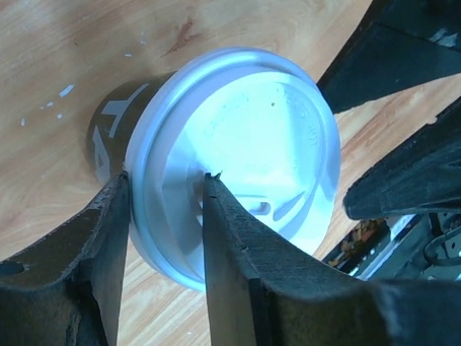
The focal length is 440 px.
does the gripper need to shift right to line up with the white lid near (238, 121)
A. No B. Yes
B

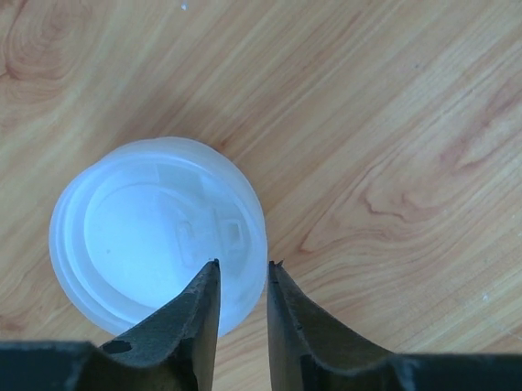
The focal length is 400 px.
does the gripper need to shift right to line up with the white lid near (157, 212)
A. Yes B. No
B

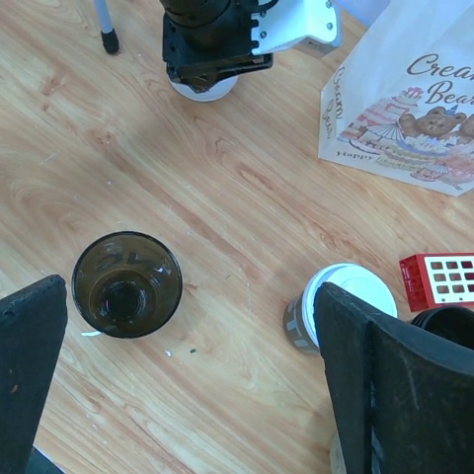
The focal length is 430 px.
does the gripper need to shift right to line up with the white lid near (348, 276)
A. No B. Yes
B

